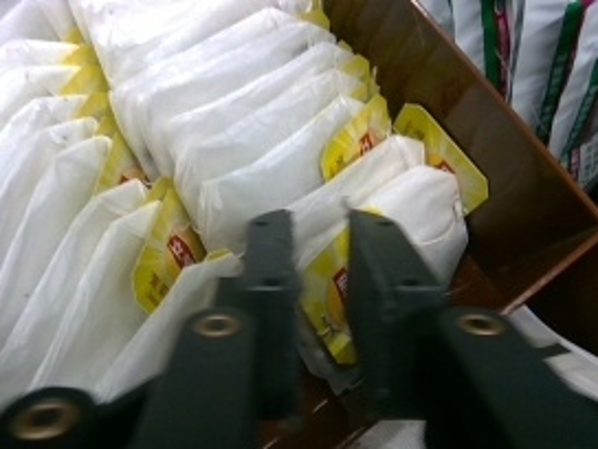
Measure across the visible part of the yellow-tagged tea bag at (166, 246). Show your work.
True size: about 1.4 cm
Endpoints: (145, 242), (206, 255)
Apparent size = sqrt((206 - 145)^2 + (255 - 242)^2) = 62 px
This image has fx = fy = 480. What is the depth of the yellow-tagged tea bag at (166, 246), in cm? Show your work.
Distance = focal length * true size / apparent size = 480 * 1.4 / 62 = 10.8 cm
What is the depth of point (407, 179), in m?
0.114
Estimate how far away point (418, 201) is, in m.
0.112
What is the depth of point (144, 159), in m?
0.114
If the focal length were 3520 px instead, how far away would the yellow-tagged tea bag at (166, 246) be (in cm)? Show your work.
Distance = focal length * true size / apparent size = 3520 * 1.4 / 62 = 79.5 cm
